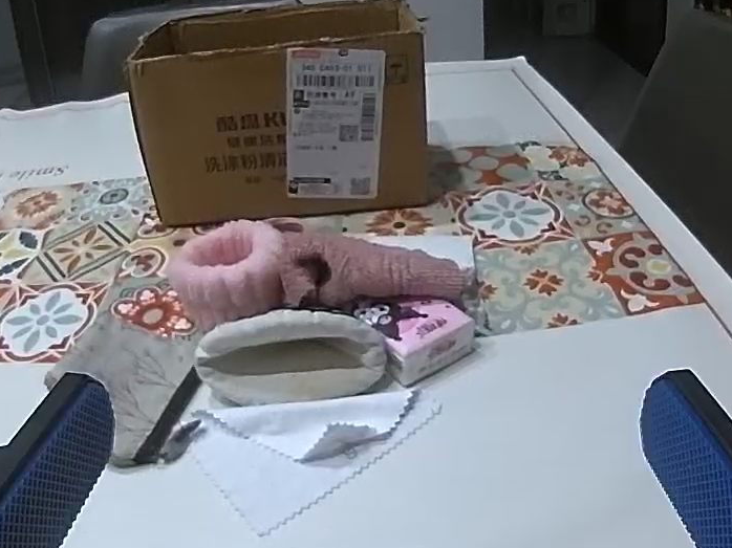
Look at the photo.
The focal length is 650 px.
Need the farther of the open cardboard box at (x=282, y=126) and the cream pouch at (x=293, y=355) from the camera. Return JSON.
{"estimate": "open cardboard box"}

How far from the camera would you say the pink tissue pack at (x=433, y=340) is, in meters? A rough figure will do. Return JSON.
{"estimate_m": 0.35}

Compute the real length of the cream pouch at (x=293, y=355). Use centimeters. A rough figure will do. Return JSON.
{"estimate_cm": 10}

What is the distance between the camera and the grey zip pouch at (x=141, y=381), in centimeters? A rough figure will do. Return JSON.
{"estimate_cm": 35}

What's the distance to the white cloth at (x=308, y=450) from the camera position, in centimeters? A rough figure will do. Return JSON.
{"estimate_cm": 31}

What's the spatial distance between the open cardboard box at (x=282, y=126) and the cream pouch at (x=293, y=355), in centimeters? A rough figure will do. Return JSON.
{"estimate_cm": 20}

